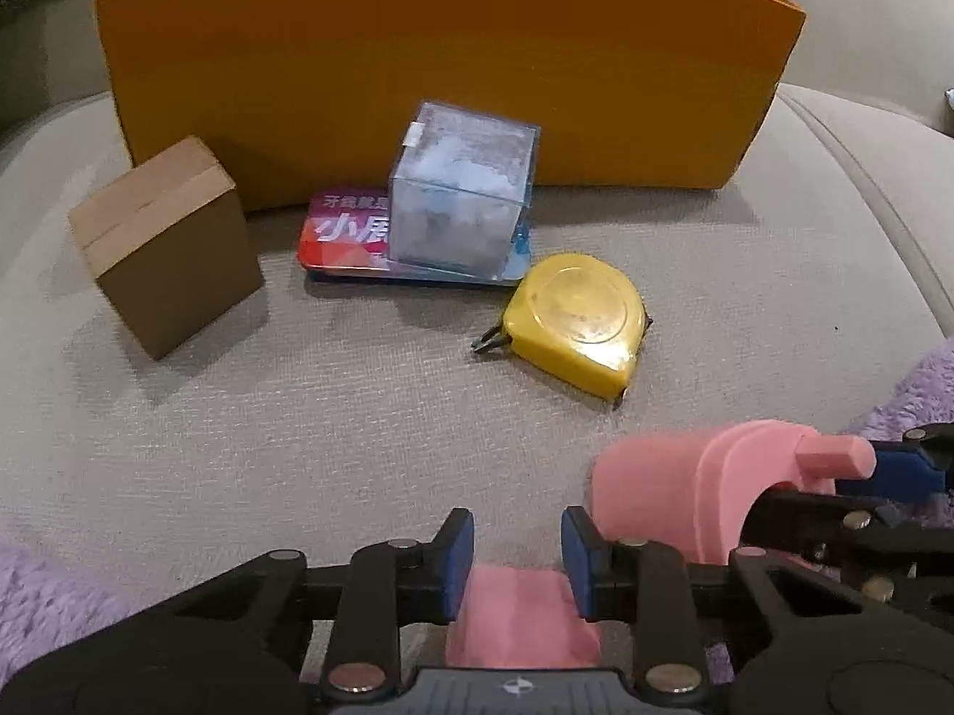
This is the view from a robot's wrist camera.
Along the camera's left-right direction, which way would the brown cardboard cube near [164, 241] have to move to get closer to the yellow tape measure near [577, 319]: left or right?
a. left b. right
b
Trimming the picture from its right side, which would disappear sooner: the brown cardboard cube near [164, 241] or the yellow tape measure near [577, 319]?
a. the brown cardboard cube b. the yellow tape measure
b
